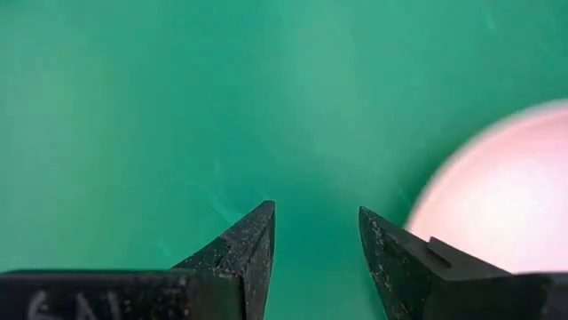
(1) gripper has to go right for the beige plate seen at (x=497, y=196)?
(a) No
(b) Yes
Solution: (b)
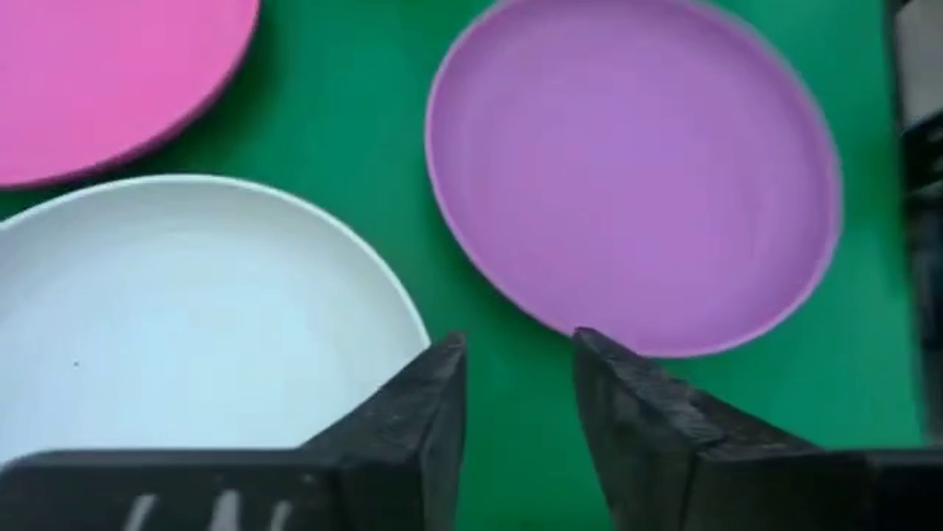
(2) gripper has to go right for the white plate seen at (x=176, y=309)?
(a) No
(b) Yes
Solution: (a)
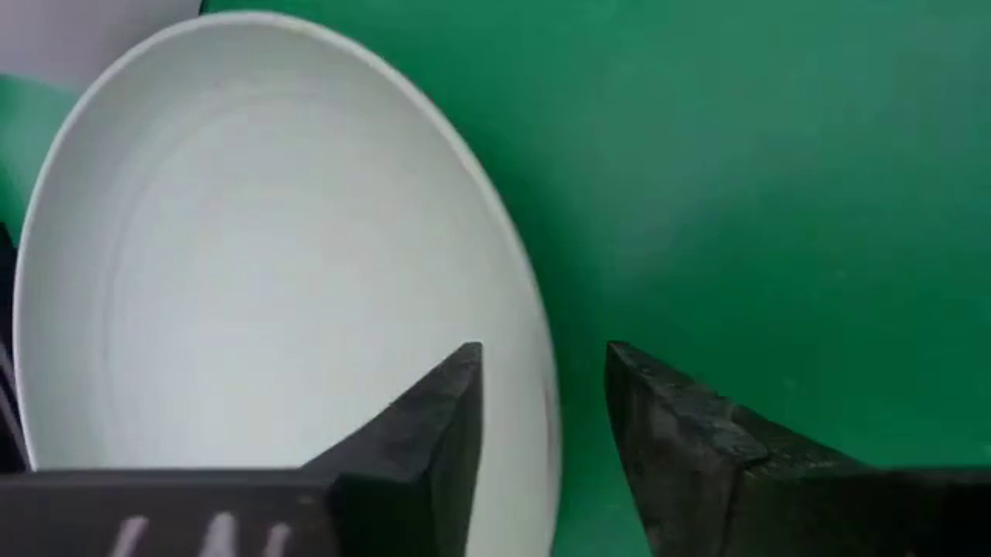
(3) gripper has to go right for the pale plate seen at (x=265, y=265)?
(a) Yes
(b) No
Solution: (b)
